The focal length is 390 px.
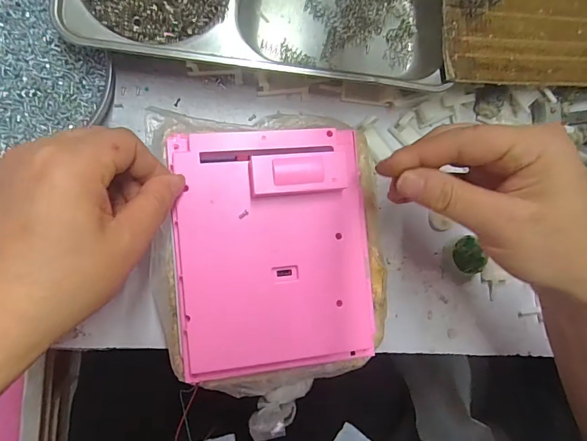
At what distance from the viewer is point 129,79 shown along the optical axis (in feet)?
0.972

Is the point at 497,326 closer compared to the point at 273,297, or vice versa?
the point at 273,297

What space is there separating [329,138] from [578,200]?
0.143m

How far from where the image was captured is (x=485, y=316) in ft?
1.138

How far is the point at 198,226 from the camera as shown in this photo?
0.249 m

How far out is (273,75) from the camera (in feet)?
1.000

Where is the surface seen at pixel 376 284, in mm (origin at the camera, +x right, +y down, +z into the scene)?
(60, 46, 284)

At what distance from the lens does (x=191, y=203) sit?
0.248 meters

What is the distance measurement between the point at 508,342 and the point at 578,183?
208 mm

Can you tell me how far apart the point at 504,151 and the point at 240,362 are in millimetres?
194

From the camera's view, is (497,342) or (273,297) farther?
(497,342)

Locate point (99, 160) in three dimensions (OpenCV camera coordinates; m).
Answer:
(-0.090, -0.028, 0.184)

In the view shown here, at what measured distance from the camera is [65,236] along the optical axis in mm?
168

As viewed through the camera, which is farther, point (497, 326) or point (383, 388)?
point (383, 388)

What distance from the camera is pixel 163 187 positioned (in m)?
0.220

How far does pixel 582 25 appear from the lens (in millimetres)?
328

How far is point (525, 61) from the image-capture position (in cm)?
31.0

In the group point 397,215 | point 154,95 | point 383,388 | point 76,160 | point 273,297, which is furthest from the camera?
point 383,388

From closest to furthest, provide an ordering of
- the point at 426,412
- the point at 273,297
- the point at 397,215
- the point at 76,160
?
the point at 76,160 → the point at 273,297 → the point at 397,215 → the point at 426,412

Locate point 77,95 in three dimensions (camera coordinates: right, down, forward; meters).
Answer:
(-0.155, -0.089, 0.283)

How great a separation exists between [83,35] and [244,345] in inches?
8.81

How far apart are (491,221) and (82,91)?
281 mm

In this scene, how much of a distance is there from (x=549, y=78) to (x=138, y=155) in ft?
1.057
